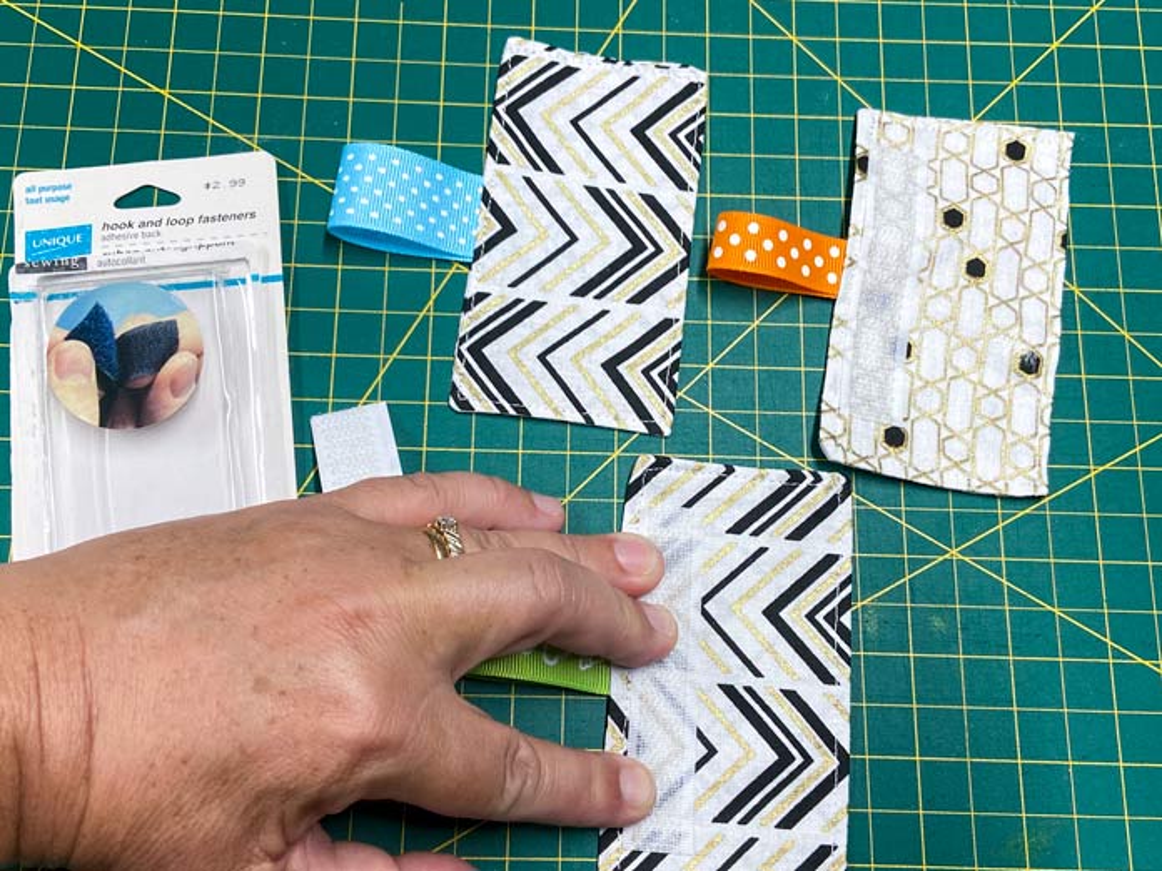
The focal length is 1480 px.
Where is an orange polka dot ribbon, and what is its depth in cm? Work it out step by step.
Position in the image: (775, 256)
Endpoints: (712, 242), (842, 271)
Span in the image = √((842 − 712)² + (271 − 242)²) = 133 px
Real span ≈ 3.5 cm
Depth = focal length × real span ÷ span in the image = 1480 × 3.5 ÷ 133 = 38.9 cm
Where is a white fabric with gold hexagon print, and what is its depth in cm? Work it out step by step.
Position in the image: (950, 304)
Endpoints: (934, 484), (964, 124)
Span in the image = √((964 − 934)² + (484 − 124)²) = 361 px
Real span ≈ 9.4 cm
Depth = focal length × real span ÷ span in the image = 1480 × 9.4 ÷ 361 = 38.5 cm
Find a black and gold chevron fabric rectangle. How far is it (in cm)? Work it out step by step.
Position in the image: (740, 669)
Endpoints: (733, 866), (750, 469)
Span in the image = √((750 − 733)² + (866 − 469)²) = 397 px
Real span ≈ 9.7 cm
Depth = focal length × real span ÷ span in the image = 1480 × 9.7 ÷ 397 = 36.2 cm
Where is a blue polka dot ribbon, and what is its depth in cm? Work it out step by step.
Position in the image: (404, 202)
Endpoints: (336, 184), (474, 222)
Span in the image = √((474 − 336)² + (222 − 184)²) = 143 px
Real span ≈ 3.8 cm
Depth = focal length × real span ÷ span in the image = 1480 × 3.8 ÷ 143 = 39.3 cm
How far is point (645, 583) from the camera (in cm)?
35.9
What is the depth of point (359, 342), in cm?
38.5
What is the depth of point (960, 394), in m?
0.380
